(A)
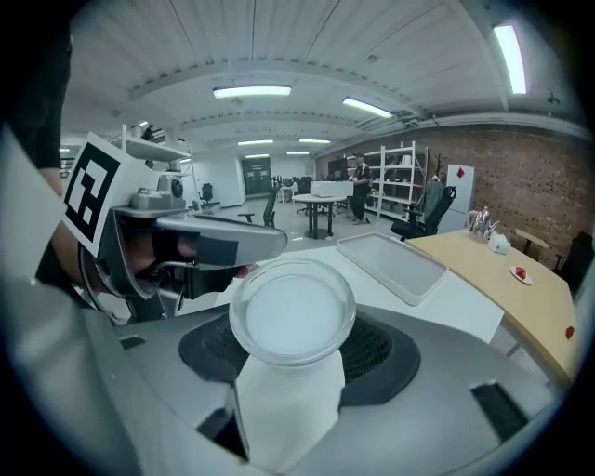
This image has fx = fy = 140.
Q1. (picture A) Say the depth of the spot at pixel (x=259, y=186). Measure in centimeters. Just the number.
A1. 622

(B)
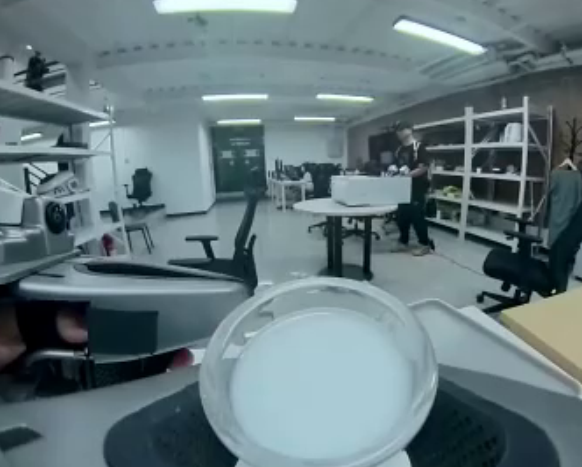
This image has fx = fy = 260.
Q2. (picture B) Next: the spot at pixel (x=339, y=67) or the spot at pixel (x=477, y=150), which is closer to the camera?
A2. spot at pixel (x=477, y=150)

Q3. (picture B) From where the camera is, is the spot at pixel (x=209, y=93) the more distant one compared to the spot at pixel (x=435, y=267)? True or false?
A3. True

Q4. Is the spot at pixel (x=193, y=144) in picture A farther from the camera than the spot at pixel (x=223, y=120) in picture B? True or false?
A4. False

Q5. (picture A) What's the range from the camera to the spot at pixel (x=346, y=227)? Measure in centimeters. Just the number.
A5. 305

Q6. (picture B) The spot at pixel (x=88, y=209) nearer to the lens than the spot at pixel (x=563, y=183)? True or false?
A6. False

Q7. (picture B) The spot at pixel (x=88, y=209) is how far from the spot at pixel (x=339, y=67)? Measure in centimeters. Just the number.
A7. 435

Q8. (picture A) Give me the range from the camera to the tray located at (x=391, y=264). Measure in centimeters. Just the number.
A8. 44

